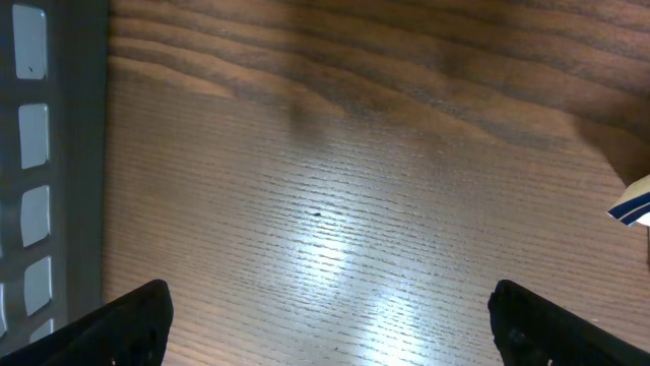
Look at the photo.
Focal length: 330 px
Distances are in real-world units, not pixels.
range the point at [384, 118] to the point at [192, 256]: 13.9 centimeters
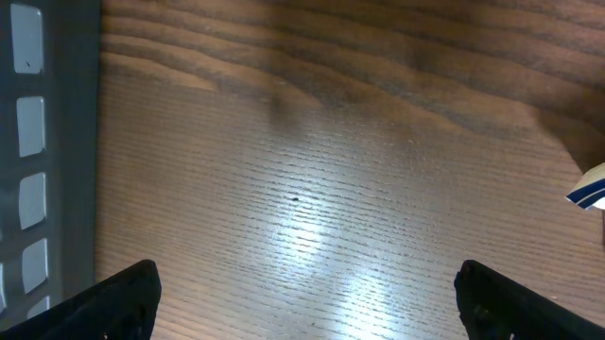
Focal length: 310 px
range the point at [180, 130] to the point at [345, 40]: 10.7 centimeters
